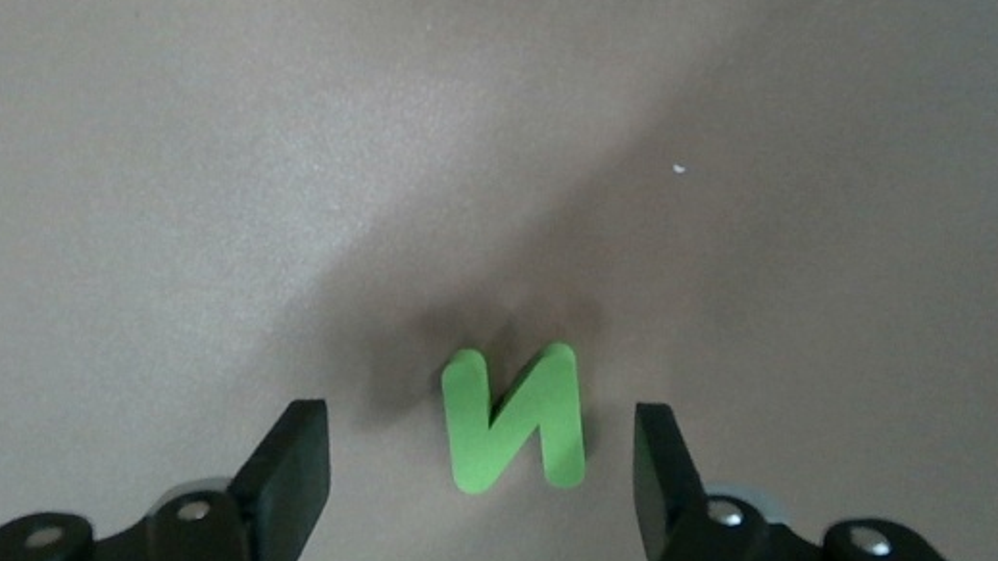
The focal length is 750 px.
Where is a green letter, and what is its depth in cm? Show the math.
Location: (543, 400)
Opposite edges: (447, 424), (579, 413)
Span in the image = sqrt((579 - 447)^2 + (424 - 413)^2) = 132 px
Real span ≈ 3.0 cm
Depth = focal length * real span / span in the image = 750 * 3.0 / 132 = 17.0 cm
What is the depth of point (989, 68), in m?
0.155
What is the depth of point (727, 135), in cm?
16.0
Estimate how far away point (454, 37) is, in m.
0.158
